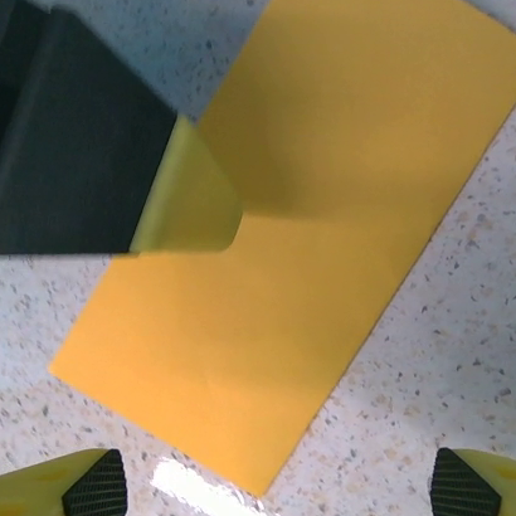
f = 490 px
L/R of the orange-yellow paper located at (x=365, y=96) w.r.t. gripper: right
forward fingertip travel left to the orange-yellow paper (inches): 6
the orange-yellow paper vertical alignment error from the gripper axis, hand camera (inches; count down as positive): -2
